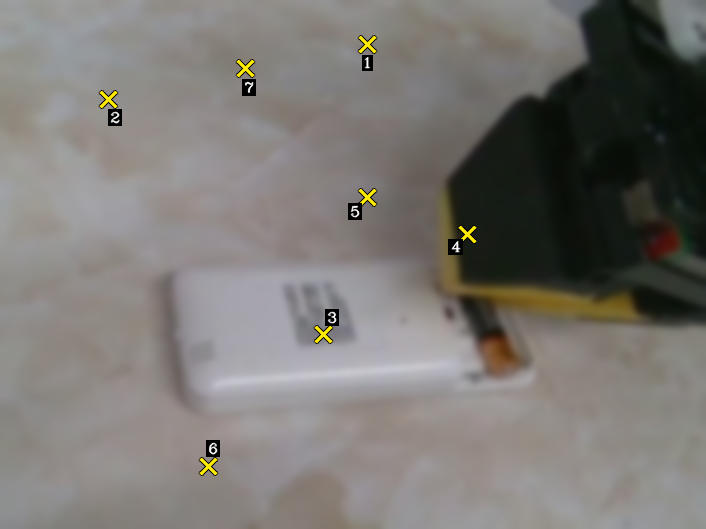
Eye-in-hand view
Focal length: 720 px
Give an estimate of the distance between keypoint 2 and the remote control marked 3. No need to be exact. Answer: 0.16 metres
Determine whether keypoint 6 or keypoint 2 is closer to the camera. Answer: Keypoint 6
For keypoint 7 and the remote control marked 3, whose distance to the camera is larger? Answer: Keypoint 7
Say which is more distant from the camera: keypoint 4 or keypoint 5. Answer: Keypoint 5
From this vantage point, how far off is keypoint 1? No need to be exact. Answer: 0.40 metres
